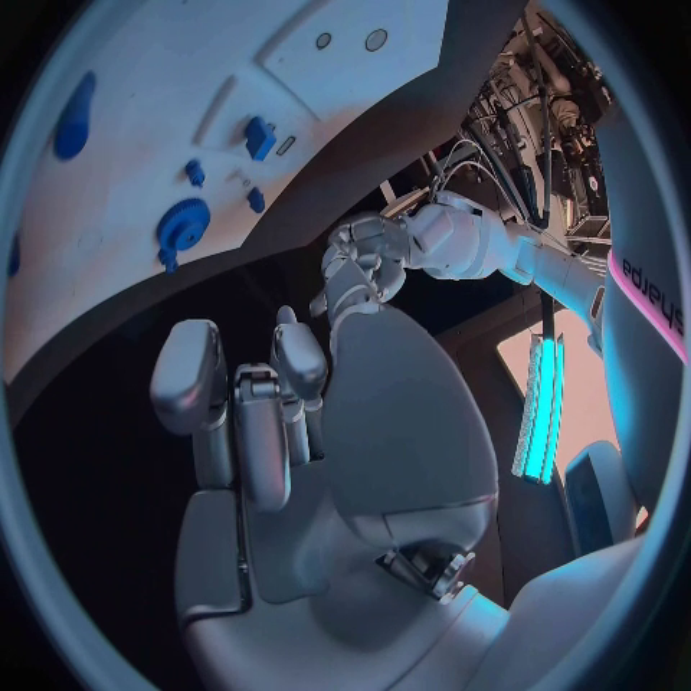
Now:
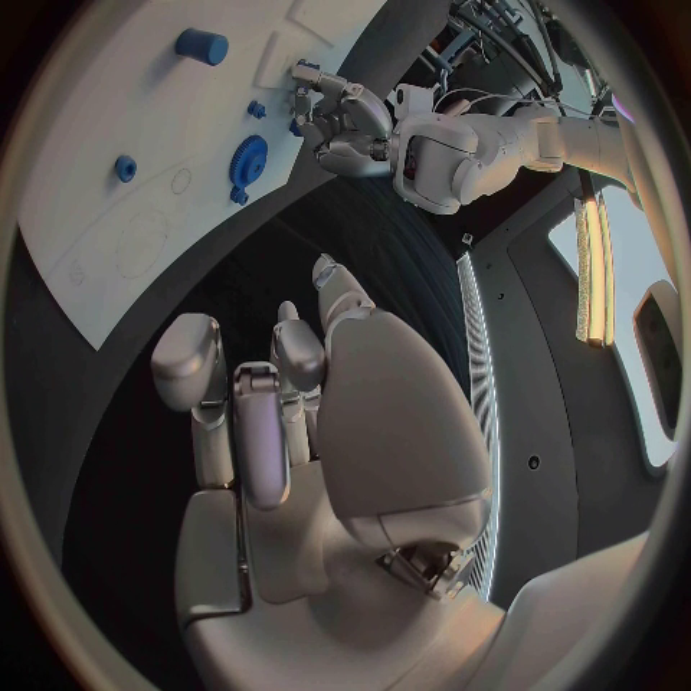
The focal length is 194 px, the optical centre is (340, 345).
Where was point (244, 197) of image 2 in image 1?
[173, 262]
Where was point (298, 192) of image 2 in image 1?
[255, 255]
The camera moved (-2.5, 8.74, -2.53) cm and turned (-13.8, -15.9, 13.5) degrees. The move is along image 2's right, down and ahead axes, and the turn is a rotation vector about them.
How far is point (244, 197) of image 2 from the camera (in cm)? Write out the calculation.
Same point in image 1: (173, 262)
Lens distortion: too large to triangulate
Depth by eye: about 21.3 cm
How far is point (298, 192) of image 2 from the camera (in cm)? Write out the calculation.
Same point in image 1: (255, 255)
Lens distortion: too large to triangulate
Depth by eye: about 44.7 cm
